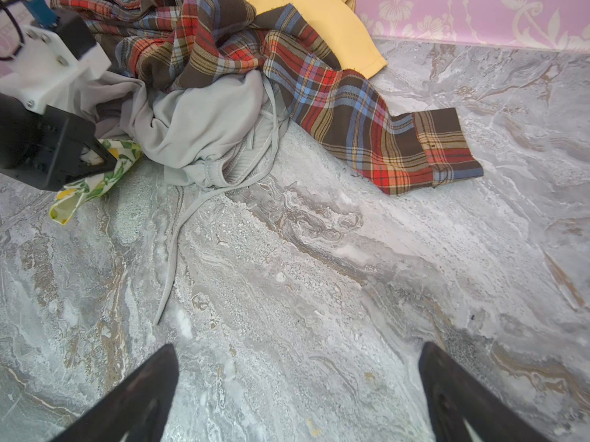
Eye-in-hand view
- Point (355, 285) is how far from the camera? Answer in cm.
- Looks like 25.6 cm.
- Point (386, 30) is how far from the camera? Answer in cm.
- Looks like 41.5 cm.
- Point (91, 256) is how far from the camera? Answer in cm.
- Looks like 33.1 cm.
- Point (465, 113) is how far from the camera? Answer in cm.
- Looks like 31.3 cm.
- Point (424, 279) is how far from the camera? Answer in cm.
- Looks like 24.6 cm.
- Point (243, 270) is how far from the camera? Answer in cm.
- Looks like 28.4 cm.
